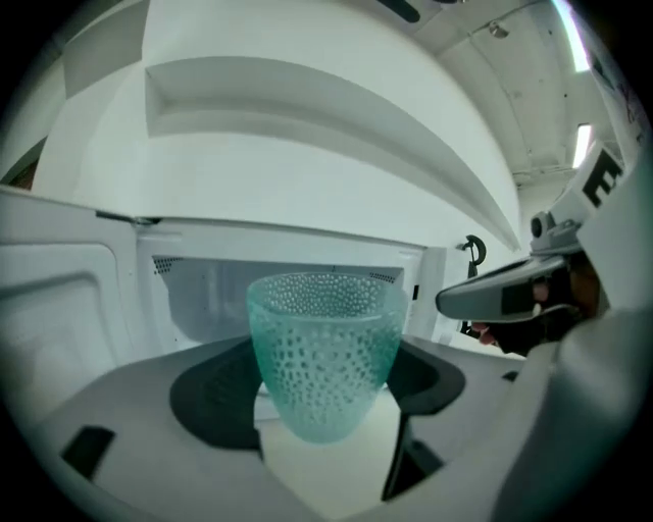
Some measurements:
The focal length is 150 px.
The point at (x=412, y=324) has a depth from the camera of 8.0 inches.
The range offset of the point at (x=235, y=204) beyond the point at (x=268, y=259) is 8.5 inches.
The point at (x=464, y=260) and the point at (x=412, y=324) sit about 5.2 inches from each other.
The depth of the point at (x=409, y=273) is 7.8 inches.
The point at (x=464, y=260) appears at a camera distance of 7.7 inches.
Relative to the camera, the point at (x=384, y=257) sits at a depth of 7.0 inches.
